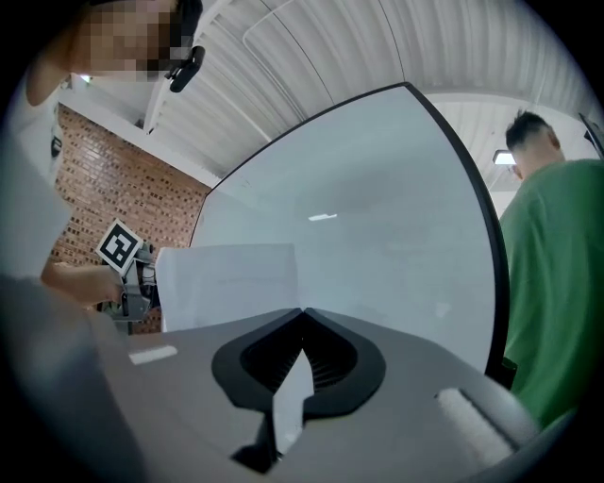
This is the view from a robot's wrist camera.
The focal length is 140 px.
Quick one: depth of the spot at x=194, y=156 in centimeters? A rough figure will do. Around 175 centimetres.
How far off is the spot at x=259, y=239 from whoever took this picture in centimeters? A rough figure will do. Around 31 centimetres.
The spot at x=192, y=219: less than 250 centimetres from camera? Yes.
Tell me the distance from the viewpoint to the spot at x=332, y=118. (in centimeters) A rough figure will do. Around 30 centimetres.
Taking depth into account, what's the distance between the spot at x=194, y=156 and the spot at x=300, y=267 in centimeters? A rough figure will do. Around 267 centimetres.
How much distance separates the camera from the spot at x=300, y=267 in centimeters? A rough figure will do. Around 22 centimetres.
